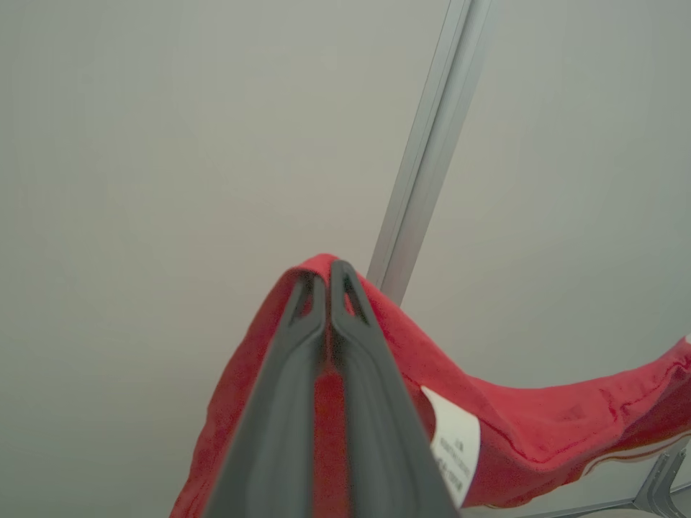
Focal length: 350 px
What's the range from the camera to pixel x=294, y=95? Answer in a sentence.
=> Relative to the camera, pixel x=294, y=95 sits at a depth of 0.355 m.
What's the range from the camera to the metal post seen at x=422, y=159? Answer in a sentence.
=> Relative to the camera, the metal post seen at x=422, y=159 sits at a depth of 0.441 m.
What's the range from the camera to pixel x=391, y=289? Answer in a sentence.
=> Relative to the camera, pixel x=391, y=289 sits at a depth of 0.470 m.
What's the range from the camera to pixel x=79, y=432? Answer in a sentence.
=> Relative to the camera, pixel x=79, y=432 sits at a depth of 0.378 m.
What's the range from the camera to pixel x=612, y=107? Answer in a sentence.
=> Relative to the camera, pixel x=612, y=107 sits at a depth of 0.528 m.
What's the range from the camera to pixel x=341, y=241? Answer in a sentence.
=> Relative to the camera, pixel x=341, y=241 sits at a depth of 0.420 m.
